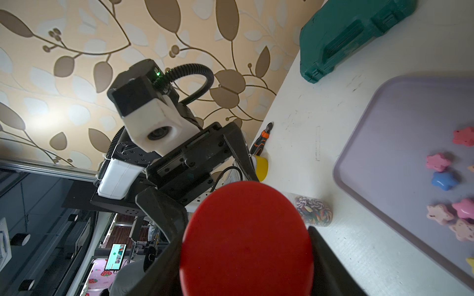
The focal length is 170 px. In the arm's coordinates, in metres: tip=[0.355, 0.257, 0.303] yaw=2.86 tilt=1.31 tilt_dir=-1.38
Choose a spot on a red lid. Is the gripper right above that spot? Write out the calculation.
Red lid: at (246, 238)
Going straight down, the gripper lands at: (241, 239)
Gap right in the picture ≈ 0.010 m
Gap up in the picture ≈ 0.000 m
Picture right, in the arm's axes = (cos(yaw), sin(yaw)) = (cos(2.86), sin(2.86)) = (-0.961, 0.278)
Picture up, in the arm's axes = (-sin(yaw), cos(yaw)) = (-0.278, -0.961)
Move = gap right · picture right + gap up · picture up = 0.010 · (-0.961, 0.278) + 0.000 · (-0.278, -0.961) = (-0.010, 0.003) m
New position = tip + move = (0.355, 0.257) + (-0.010, 0.003) = (0.345, 0.260) m
Distance to move = √((-0.010)² + 0.003²) = 0.010 m
Lined up (within 0.02 m)? 0.010 < 0.02, so yes
